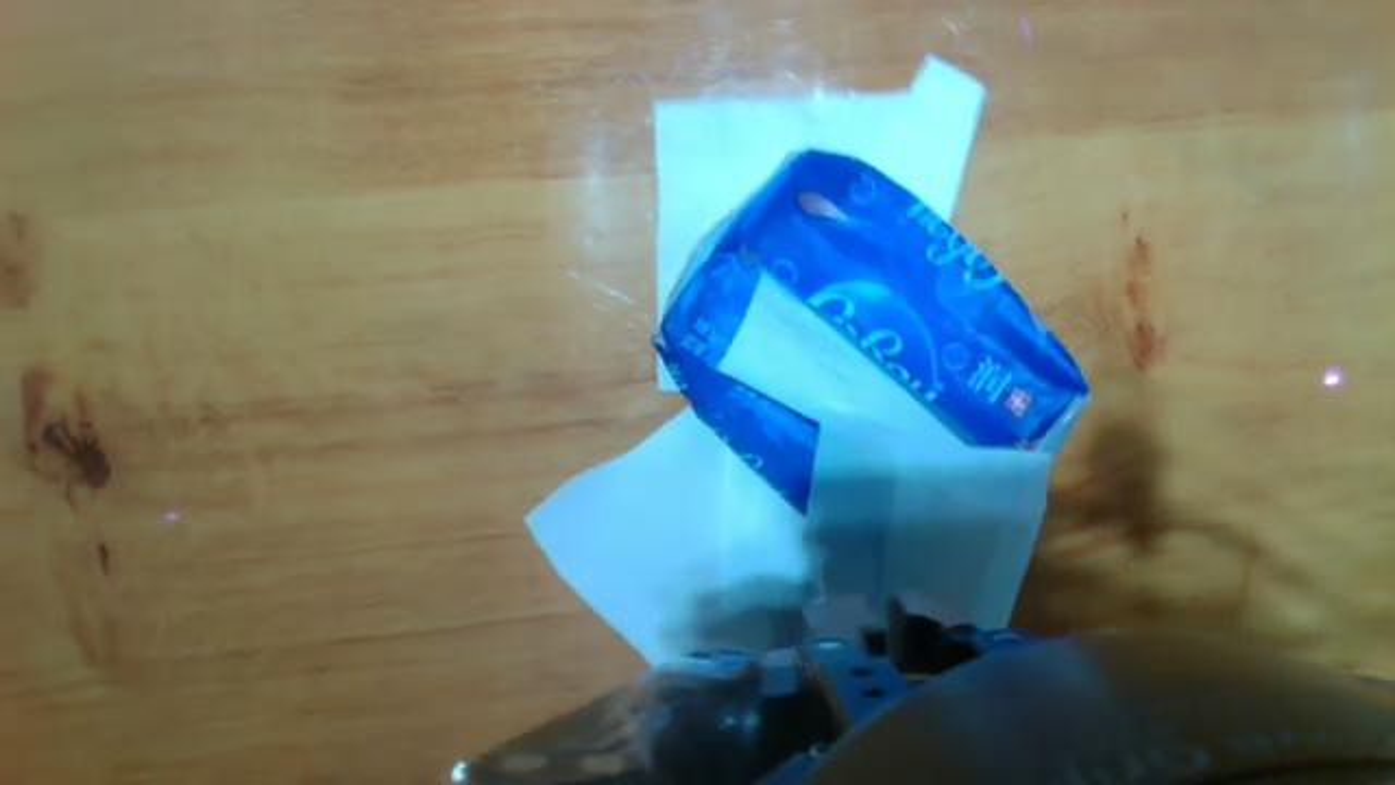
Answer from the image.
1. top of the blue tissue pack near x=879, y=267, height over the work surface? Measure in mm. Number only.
46
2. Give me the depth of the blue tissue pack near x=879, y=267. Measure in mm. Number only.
363
